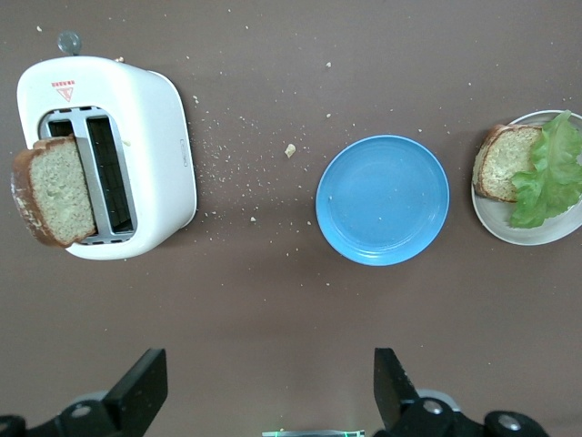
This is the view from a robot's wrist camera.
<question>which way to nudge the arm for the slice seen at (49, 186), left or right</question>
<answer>left</answer>
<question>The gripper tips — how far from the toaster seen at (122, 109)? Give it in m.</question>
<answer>0.317</answer>
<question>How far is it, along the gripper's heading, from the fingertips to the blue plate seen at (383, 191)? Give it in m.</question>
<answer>0.380</answer>
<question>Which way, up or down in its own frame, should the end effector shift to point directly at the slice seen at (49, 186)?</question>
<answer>up</answer>
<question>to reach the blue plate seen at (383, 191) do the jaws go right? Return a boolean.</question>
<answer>true</answer>
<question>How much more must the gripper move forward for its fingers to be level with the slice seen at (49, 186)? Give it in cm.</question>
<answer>18.1</answer>
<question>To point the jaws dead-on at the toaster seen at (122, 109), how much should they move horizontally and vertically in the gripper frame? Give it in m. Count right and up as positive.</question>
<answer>[-0.169, 0.161]</answer>
